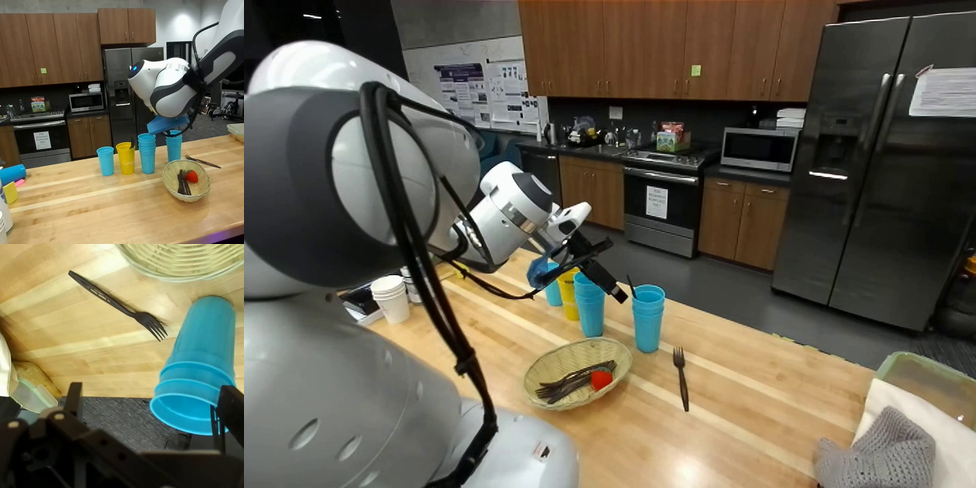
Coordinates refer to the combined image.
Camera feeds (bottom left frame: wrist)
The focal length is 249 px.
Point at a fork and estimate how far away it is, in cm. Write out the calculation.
Position in the image: (122, 308)
Endpoints: (83, 276), (167, 335)
Span in the image = √((167 − 83)² + (335 − 276)²) = 103 px
True span ≈ 15.3 cm
Distance from the camera = focal length × true span ÷ span in the image = 249 × 15.3 ÷ 103 = 37.0 cm
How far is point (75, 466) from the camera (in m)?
0.095
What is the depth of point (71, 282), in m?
0.371
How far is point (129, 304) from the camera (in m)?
0.362
